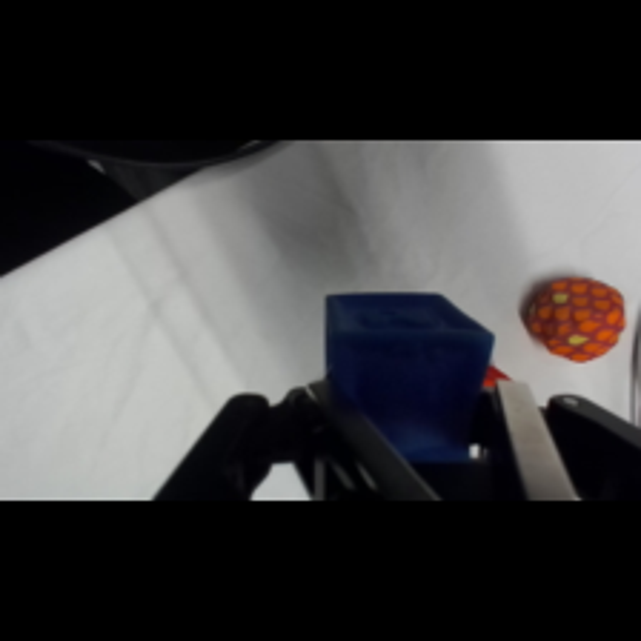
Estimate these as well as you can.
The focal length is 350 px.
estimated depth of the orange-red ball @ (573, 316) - 28.1 cm
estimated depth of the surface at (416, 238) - 31.1 cm
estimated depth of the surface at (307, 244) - 31.2 cm
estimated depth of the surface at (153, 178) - 29.9 cm
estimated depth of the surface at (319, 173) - 29.9 cm
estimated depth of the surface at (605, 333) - 27.7 cm
